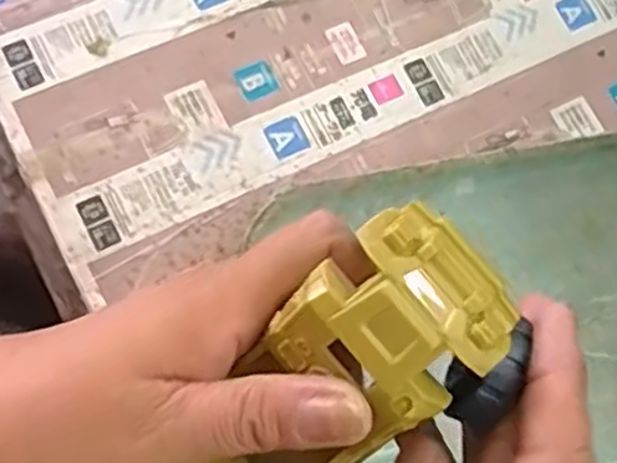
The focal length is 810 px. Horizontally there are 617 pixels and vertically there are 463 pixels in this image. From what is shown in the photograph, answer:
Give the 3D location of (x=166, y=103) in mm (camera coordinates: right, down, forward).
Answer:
(-75, -67, 434)

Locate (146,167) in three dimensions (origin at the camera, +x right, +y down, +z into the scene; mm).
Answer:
(-83, -33, 423)

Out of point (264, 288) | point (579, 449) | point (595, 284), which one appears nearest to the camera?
point (579, 449)

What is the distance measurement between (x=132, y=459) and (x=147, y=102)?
0.245 metres

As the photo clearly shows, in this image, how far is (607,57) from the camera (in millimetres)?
466

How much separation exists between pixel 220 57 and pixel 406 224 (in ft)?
0.796

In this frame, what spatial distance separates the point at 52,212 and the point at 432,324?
253 millimetres

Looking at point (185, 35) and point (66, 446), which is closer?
point (66, 446)

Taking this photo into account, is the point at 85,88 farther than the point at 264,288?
Yes

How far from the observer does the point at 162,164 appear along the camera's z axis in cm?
42.4

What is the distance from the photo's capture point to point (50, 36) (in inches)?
17.41

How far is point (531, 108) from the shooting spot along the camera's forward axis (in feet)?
1.482

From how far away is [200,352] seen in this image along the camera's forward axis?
9.57 inches

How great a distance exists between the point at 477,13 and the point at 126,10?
0.197m

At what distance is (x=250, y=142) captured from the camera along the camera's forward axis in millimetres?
433

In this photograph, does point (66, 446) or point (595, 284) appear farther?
point (595, 284)

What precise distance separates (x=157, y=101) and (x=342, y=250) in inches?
8.20

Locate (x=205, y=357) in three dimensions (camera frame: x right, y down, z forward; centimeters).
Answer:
(-3.1, 3.8, 24.4)

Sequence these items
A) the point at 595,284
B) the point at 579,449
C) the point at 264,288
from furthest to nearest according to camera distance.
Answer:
the point at 595,284, the point at 264,288, the point at 579,449

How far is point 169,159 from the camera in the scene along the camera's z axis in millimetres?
426

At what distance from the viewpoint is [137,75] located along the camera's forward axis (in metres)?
0.439

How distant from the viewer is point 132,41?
1.458 ft

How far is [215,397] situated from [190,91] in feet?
0.788
